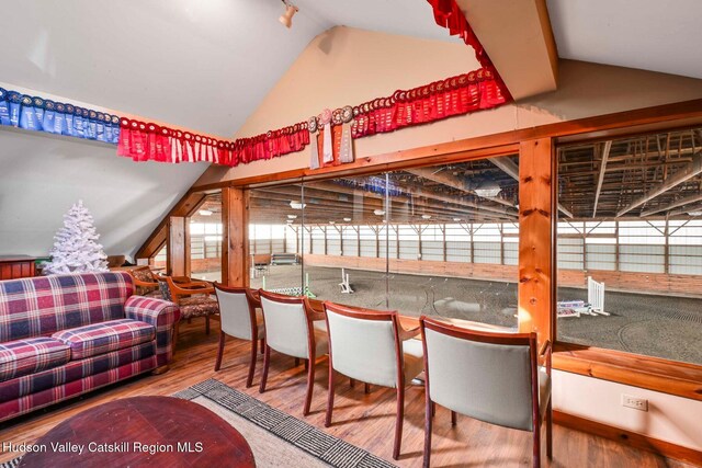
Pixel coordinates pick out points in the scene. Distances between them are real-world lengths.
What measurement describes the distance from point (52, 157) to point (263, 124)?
2.21 meters

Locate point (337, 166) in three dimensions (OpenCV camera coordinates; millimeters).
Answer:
(-139, -689, 3090)

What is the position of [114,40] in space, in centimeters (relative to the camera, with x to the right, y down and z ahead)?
(-202, -166, 261)

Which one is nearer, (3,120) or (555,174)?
(555,174)

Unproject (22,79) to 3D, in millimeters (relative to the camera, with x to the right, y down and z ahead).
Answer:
(-2714, -1278, 2520)

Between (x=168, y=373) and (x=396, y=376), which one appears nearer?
(x=396, y=376)

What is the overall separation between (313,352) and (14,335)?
2.37 m

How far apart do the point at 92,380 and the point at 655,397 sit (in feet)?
12.6

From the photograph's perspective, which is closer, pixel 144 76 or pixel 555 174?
pixel 555 174

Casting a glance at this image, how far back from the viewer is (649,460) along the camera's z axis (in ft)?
5.66

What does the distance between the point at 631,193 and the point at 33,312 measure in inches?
291

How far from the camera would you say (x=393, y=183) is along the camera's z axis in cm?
385

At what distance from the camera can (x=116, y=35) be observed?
259cm

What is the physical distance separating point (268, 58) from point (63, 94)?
6.34 feet

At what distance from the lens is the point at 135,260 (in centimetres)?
557

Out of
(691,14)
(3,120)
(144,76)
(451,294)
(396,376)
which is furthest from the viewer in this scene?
(451,294)

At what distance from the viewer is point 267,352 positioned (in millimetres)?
2490

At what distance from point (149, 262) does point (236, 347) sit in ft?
11.5

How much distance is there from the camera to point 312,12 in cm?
298

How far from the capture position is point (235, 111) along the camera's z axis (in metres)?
3.79

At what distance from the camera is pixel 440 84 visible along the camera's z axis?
2422 mm

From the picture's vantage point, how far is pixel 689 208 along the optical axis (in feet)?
14.1

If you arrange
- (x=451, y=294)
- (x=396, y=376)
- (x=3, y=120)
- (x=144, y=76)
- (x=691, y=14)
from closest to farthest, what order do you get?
(x=691, y=14) < (x=396, y=376) < (x=3, y=120) < (x=144, y=76) < (x=451, y=294)
